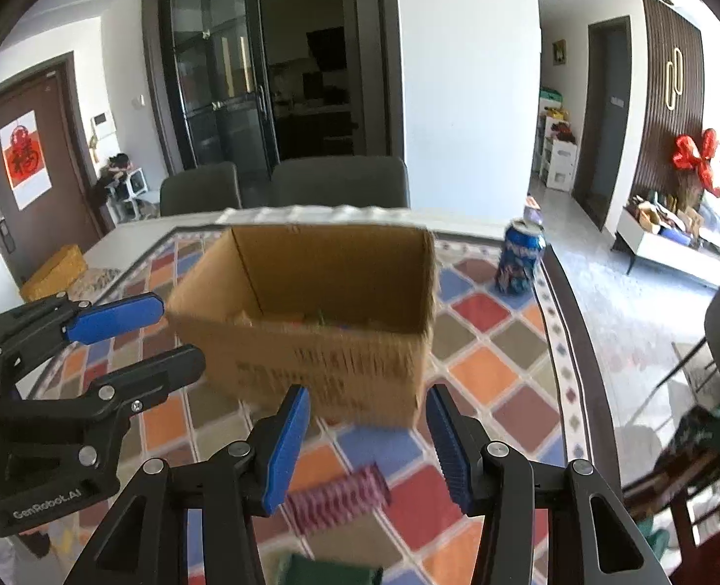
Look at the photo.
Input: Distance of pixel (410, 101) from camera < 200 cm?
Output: yes
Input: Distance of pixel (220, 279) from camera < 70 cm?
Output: yes
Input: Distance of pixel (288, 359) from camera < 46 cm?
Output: yes
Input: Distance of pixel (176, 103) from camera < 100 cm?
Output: no
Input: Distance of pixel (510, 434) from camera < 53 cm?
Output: yes
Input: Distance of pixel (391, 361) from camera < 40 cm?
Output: yes
